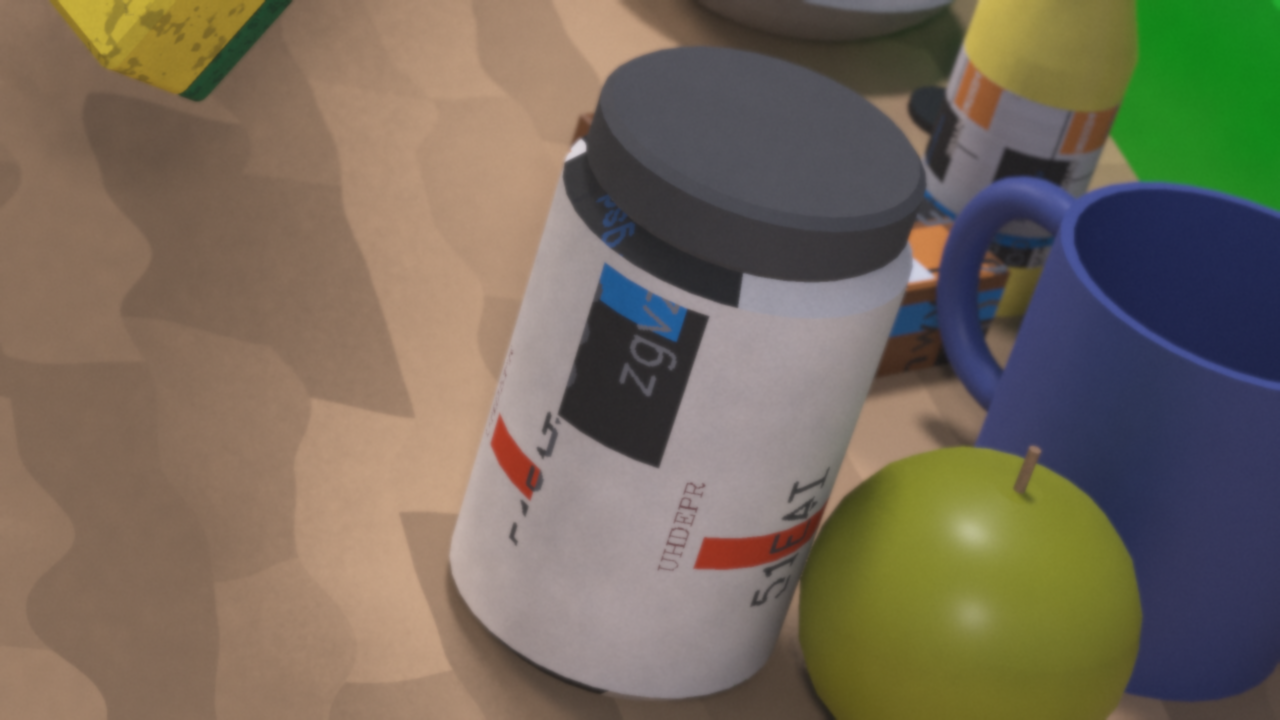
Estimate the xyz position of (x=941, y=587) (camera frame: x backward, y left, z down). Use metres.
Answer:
(-0.690, -0.060, 0.045)

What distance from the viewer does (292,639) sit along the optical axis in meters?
0.709

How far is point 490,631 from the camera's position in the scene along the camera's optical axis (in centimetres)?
72.9

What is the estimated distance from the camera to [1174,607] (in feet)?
2.493

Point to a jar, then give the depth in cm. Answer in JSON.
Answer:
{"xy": [686, 372], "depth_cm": 67.2}

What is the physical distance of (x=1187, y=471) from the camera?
74.2cm

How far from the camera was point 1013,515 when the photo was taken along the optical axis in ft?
2.292

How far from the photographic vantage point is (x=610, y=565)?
2.288ft

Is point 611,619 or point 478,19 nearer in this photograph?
point 611,619

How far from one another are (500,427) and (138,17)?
0.450 ft

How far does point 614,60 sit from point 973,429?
0.173m

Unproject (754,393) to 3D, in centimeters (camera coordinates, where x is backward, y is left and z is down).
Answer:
(-67.5, -2.2, 0.6)

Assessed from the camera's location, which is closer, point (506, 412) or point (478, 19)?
point (506, 412)

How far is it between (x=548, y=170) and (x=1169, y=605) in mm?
221

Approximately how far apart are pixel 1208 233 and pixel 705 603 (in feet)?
0.563

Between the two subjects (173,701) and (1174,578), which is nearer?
(173,701)

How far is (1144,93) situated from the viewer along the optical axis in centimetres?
98.5

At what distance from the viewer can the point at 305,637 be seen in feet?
2.332
